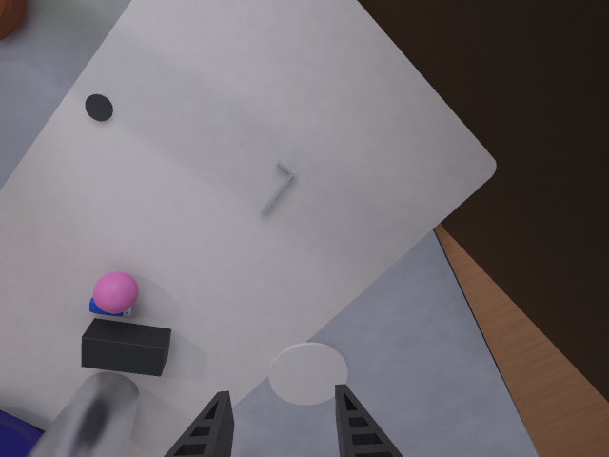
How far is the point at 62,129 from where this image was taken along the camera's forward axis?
1.114 ft

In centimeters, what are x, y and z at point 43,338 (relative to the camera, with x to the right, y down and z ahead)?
(-27.8, 11.7, 42.4)

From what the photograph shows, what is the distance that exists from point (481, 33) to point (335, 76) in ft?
0.88

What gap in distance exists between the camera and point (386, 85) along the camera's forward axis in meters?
0.34

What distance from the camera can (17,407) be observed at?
1.509ft

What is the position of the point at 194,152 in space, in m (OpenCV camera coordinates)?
(-0.098, -0.067, 0.355)

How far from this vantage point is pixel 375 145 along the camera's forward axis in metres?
0.36

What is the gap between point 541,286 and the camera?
2.479 ft

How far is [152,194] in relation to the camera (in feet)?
1.21

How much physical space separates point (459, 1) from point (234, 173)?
37.5cm

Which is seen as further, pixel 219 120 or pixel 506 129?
pixel 506 129

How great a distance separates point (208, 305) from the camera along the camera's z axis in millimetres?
420

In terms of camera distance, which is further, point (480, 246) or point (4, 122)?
point (480, 246)

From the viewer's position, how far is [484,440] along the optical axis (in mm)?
537

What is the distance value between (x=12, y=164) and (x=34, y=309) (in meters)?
0.15

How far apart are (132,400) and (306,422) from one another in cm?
20.9
